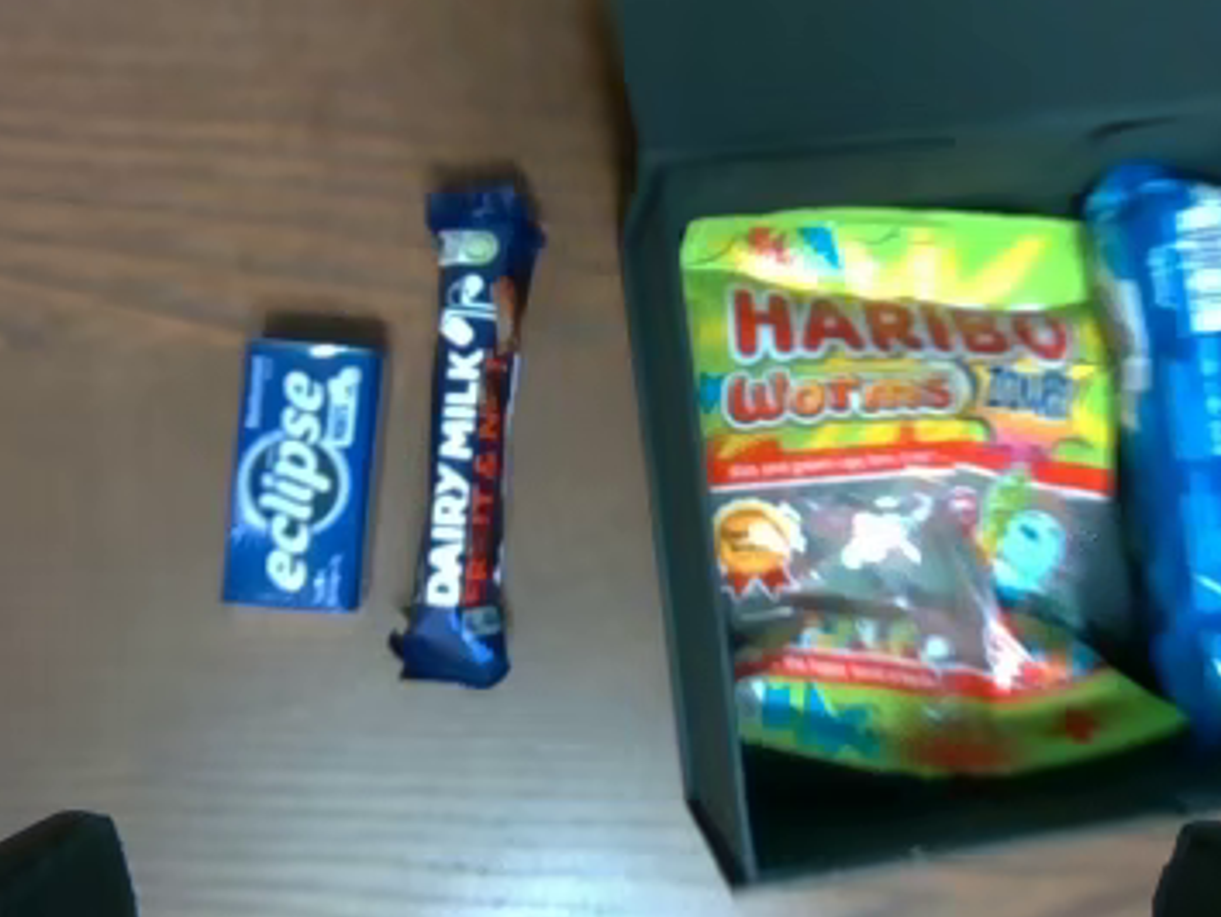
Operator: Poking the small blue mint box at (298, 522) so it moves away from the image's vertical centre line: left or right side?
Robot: Right.
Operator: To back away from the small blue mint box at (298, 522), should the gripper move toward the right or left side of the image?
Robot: Right.
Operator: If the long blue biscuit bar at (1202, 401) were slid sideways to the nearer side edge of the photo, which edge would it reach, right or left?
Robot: Right.
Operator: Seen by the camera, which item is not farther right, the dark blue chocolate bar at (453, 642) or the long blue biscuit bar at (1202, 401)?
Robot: The dark blue chocolate bar.
